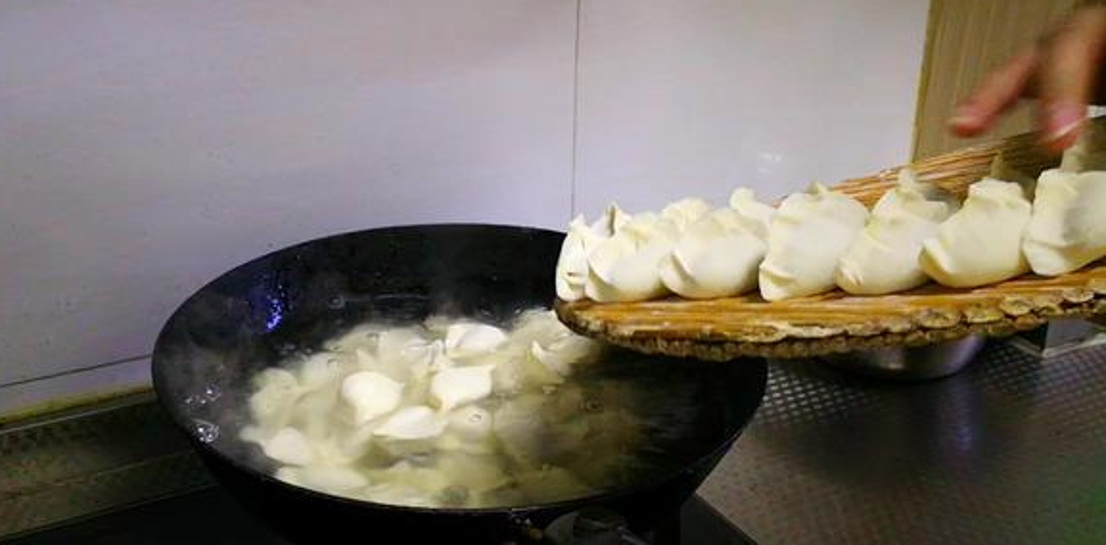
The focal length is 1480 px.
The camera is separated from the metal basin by 112 cm.
